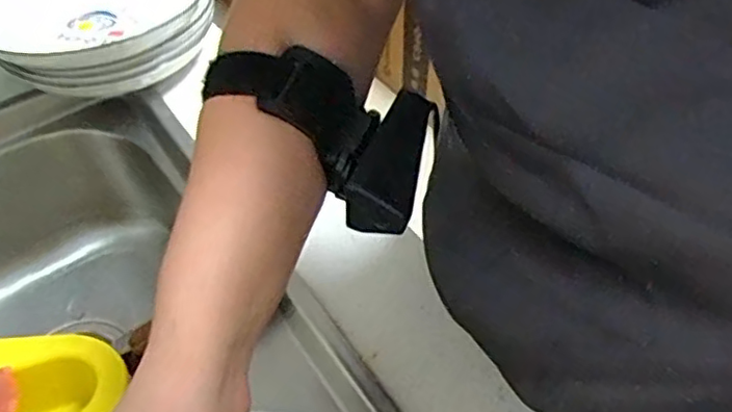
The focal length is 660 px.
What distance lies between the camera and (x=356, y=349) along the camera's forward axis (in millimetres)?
450

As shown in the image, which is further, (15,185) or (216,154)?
(15,185)

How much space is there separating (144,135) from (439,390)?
14.64 inches

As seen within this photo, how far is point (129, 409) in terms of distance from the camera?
0.247m

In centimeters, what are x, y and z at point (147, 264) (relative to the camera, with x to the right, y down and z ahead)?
(-23.1, 6.2, 68.8)

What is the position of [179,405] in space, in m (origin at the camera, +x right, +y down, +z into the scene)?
(-0.069, 0.074, 0.242)

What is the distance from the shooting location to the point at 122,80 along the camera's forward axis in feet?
1.869

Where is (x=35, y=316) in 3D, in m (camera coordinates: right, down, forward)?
(-0.337, 0.113, 0.663)

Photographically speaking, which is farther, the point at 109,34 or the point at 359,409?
the point at 109,34

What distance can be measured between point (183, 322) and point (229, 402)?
0.038 metres

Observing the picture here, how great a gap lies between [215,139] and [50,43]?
0.379 m

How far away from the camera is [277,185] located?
0.927 feet

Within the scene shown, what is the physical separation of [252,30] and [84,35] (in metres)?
0.368

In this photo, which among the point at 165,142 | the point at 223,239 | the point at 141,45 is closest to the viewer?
the point at 223,239

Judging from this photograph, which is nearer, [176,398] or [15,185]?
[176,398]

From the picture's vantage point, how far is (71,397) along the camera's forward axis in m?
0.505

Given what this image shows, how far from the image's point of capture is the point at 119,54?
1.766ft

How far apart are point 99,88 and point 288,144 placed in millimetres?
358

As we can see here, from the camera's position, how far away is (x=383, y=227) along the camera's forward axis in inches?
11.92

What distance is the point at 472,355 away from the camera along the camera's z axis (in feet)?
1.458

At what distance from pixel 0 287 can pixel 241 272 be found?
0.500 m

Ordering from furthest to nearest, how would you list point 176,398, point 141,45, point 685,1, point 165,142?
point 165,142 → point 141,45 → point 176,398 → point 685,1

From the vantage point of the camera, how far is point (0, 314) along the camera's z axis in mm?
650
